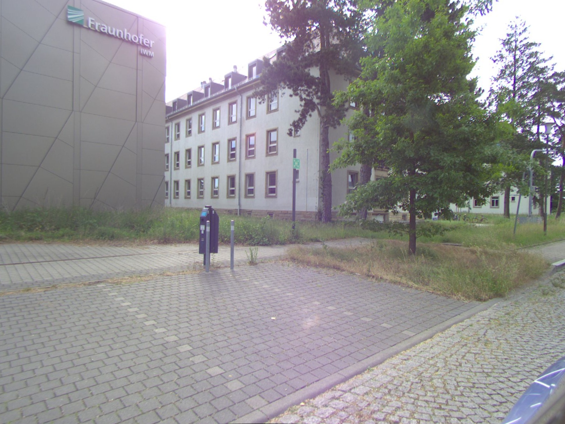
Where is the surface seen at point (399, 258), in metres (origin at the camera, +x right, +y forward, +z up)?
(3.08, 9.42, -1.18)

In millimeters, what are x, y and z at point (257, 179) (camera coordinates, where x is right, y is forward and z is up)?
(-2241, 30814, 2773)

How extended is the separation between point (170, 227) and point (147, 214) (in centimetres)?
156

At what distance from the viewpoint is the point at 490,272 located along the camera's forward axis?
703 centimetres

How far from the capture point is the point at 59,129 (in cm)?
1430

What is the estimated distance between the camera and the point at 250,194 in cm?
3175

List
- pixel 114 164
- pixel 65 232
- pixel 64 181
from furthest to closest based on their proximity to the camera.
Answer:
pixel 114 164
pixel 64 181
pixel 65 232

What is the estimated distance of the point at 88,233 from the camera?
11.5 metres

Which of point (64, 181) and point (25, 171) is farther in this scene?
point (64, 181)

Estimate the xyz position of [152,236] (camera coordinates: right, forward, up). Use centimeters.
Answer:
(-447, 1178, -79)

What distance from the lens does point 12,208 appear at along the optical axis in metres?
13.3

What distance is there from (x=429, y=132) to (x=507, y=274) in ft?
15.5

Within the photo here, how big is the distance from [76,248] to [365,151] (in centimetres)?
858

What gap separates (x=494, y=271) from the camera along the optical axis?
7.29m

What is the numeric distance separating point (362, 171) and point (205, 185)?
821 inches

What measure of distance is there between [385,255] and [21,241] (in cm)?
1086

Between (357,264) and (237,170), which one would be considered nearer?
(357,264)

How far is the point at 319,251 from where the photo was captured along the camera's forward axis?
390 inches

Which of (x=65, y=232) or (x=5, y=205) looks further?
(x=5, y=205)

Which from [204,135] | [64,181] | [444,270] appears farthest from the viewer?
[204,135]

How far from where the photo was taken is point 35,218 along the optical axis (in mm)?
11130

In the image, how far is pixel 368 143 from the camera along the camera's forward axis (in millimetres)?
9479

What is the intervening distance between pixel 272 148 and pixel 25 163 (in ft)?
64.7
